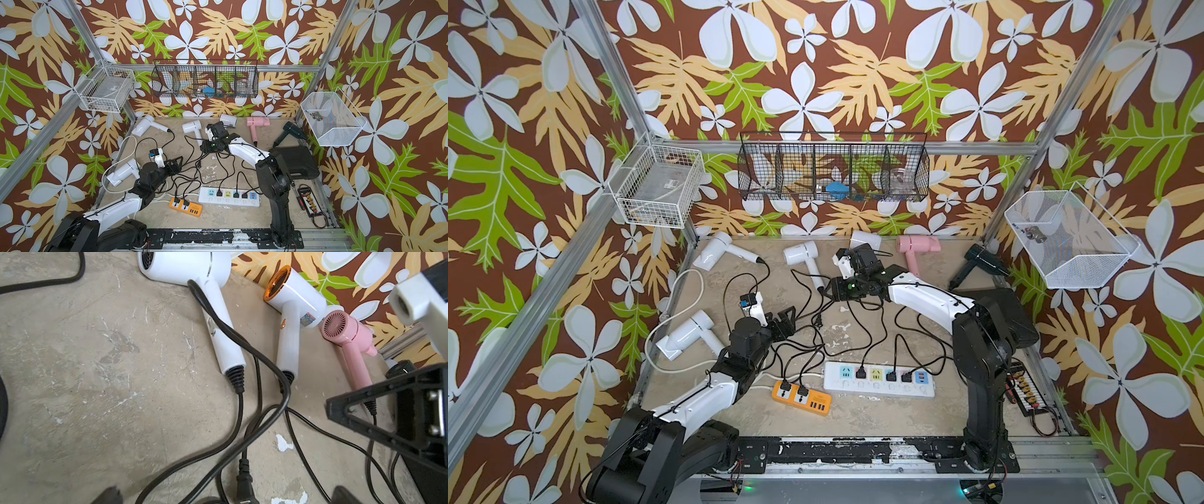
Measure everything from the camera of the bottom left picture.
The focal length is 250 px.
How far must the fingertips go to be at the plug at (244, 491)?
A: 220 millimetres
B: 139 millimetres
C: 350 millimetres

B

